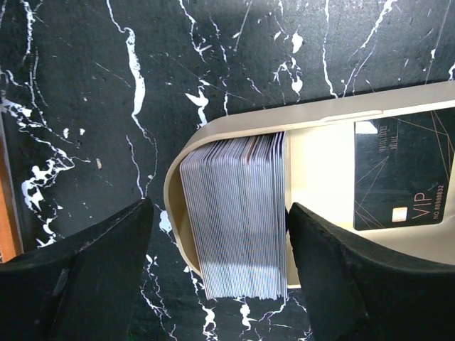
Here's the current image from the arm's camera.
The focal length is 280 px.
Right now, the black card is 11 centimeters from the gripper tips.
